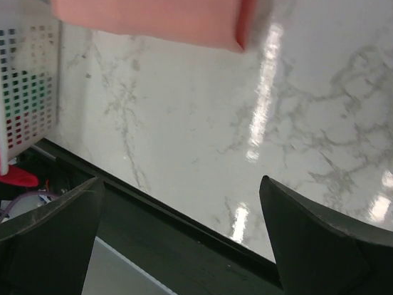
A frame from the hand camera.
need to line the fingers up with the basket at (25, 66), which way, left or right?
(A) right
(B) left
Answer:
(B)
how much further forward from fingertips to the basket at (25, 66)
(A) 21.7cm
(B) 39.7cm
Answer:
(A)
